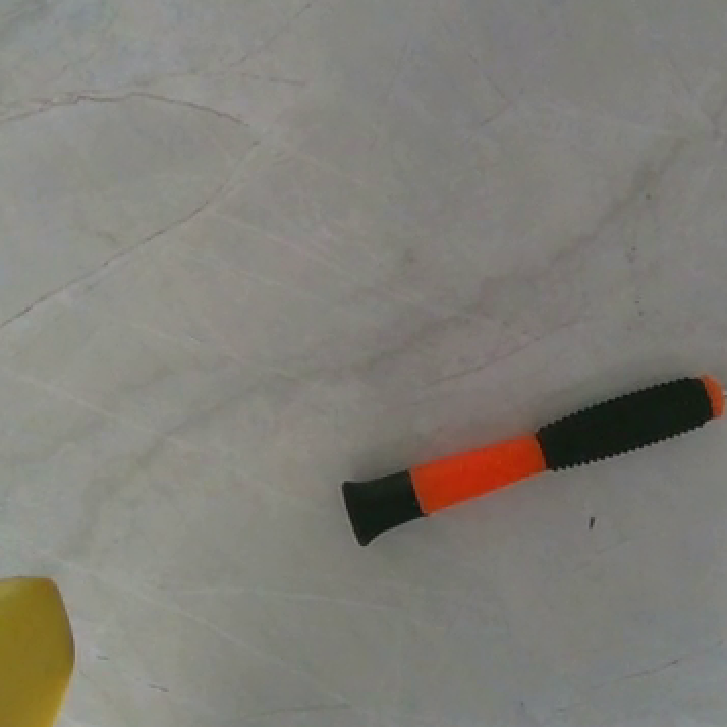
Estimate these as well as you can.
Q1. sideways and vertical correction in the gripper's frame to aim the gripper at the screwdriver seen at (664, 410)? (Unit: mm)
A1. right: 49mm, down: 35mm

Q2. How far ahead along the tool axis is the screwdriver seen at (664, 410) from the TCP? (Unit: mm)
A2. 100mm

